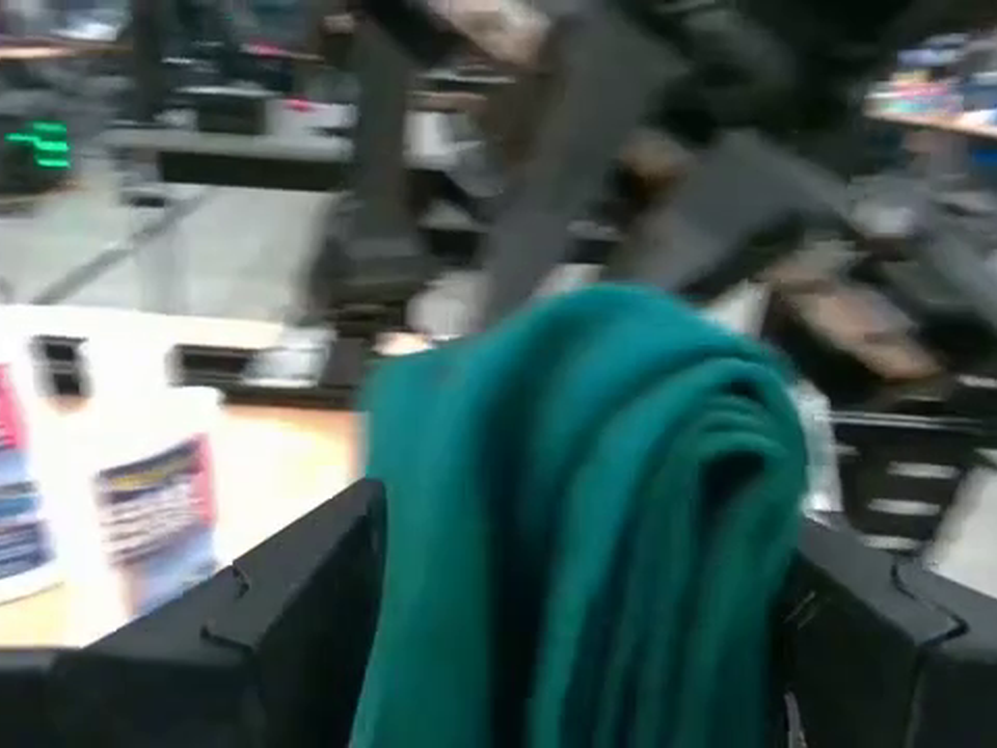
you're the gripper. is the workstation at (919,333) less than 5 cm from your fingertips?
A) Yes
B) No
B) No
